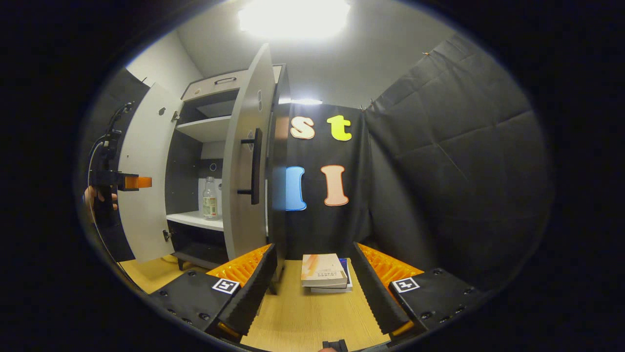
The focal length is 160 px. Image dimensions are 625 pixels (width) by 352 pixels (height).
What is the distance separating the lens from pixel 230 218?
21.3 cm

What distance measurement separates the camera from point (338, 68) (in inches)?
45.93

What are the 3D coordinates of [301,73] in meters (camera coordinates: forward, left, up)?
(1.231, 0.116, 1.238)

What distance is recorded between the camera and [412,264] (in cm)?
58.3

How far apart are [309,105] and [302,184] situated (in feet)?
2.581

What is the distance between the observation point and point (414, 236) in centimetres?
64.0

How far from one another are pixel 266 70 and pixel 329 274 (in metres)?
0.837

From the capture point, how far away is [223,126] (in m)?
0.596

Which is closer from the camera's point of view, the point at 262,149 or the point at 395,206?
the point at 262,149

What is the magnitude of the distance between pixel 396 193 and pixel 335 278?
653mm

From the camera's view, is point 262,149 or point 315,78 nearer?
point 262,149

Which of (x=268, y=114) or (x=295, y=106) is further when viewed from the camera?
(x=295, y=106)

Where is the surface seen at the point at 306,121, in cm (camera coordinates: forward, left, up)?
(114.4, 4.7, 51.5)

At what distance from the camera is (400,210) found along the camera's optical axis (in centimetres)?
78.5

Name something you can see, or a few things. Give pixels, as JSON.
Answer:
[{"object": "counter", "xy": [303, 318]}]

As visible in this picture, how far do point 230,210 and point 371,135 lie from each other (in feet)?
3.986

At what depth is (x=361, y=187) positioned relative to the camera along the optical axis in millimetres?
1104

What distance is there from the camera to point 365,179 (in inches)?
43.77
